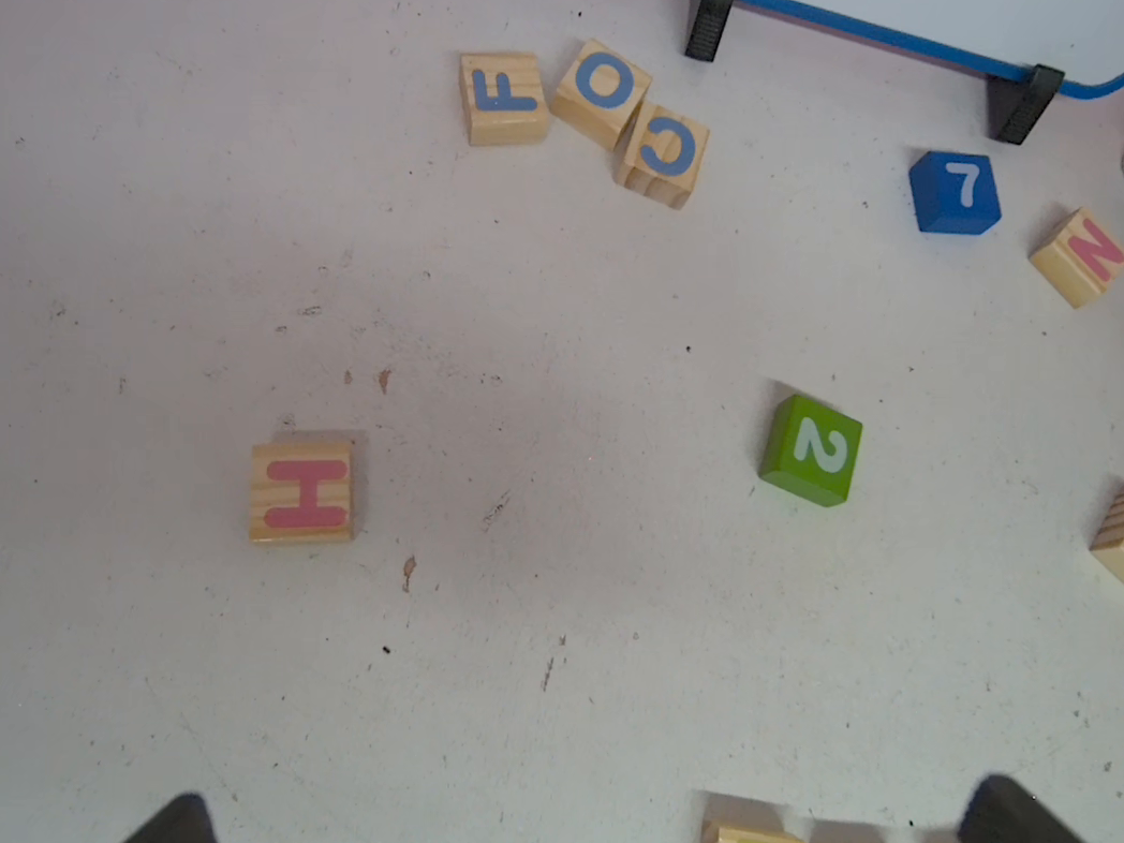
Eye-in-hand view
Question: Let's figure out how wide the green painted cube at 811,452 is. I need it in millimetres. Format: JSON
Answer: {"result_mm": 33}

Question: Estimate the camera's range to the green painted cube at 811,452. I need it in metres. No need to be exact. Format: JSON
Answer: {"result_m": 0.26}

